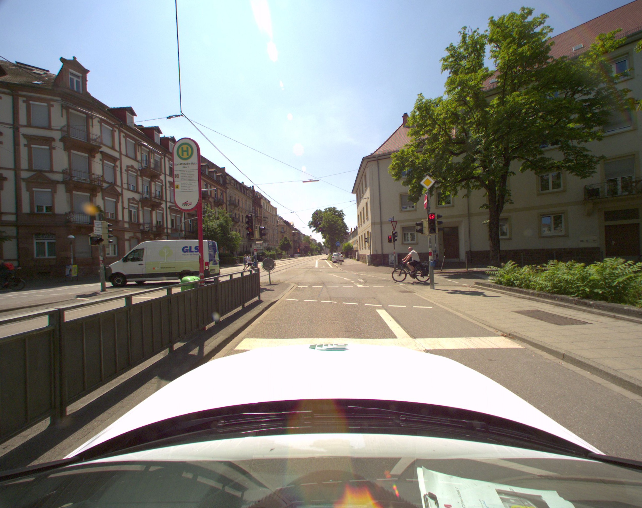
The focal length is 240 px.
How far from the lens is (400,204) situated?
22314mm

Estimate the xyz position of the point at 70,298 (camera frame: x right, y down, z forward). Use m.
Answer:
(-10.27, 1.80, 9.67)

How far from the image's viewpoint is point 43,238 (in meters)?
20.4

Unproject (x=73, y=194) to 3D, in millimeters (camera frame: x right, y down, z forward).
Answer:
(-22435, -5109, 21414)

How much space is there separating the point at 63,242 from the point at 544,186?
1528 inches

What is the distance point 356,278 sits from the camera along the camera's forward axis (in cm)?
1392

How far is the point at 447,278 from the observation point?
40.9 feet

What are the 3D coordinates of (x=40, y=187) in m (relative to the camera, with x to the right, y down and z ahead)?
(-24.04, -5.37, 20.26)

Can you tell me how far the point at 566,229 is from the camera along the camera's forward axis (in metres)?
16.4

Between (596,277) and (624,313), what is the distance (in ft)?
4.03

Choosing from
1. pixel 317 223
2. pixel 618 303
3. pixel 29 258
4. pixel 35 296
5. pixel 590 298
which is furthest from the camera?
pixel 317 223

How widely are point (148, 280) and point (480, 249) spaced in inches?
918

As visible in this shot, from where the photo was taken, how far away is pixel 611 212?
49.8 ft

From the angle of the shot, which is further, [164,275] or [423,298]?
[164,275]

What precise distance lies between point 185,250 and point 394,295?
1180 cm

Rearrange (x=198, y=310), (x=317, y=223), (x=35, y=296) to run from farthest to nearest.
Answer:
1. (x=317, y=223)
2. (x=35, y=296)
3. (x=198, y=310)

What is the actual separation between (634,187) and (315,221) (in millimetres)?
50817

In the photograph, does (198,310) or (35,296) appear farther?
(35,296)

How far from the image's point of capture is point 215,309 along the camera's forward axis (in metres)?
4.88

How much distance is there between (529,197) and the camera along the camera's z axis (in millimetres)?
17576

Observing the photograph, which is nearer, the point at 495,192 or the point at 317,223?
the point at 495,192

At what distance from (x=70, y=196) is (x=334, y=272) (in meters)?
24.1

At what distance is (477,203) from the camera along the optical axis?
19413 millimetres
